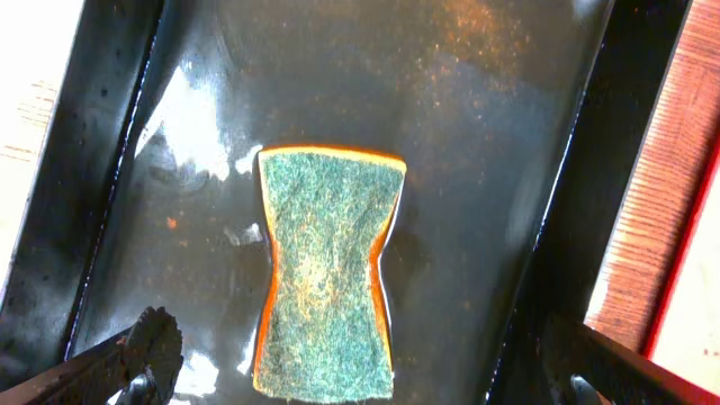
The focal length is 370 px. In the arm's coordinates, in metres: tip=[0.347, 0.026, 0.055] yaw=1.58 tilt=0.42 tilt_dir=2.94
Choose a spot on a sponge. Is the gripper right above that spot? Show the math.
Sponge: pixel (331, 186)
Where the gripper would land: (349, 289)
Offset right in the image ≈ -0.008 m
Offset up in the image ≈ 0.038 m
Image right, in the arm's axes = (cos(yaw), sin(yaw)) = (cos(1.58), sin(1.58)) = (-0.009, 1.000)
Image up, in the arm's axes = (-sin(yaw), cos(yaw)) = (-1.000, -0.009)
Move = offset right × image right + offset up × image up = -0.008 × (-0.009, 1.000) + 0.038 × (-1.000, -0.009) = (-0.038, -0.008) m
New position = tip + move = (0.347, 0.026) + (-0.038, -0.008) = (0.309, 0.018) m
Length of the move = √((-0.038)² + (-0.008)²) = 0.039 m
Lined up (within 0.02 m)? 0.039 ≥ 0.02, so no
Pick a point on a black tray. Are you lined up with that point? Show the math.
Black tray: pixel (488, 88)
Where the gripper would land: (349, 289)
Offset right in the image ≈ 0.061 m
Offset up in the image ≈ 0.082 m
Image right, in the arm's axes = (cos(yaw), sin(yaw)) = (cos(1.58), sin(1.58)) = (-0.009, 1.000)
Image up, in the arm's axes = (-sin(yaw), cos(yaw)) = (-1.000, -0.009)
Move = offset right × image right + offset up × image up = 0.061 × (-0.009, 1.000) + 0.082 × (-1.000, -0.009) = (-0.083, 0.060) m
New position = tip + move = (0.347, 0.026) + (-0.083, 0.060) = (0.264, 0.086) m
Length of the move = √((-0.083)² + 0.060²) = 0.102 m
Lined up (within 0.02 m)? 0.102 ≥ 0.02, so no
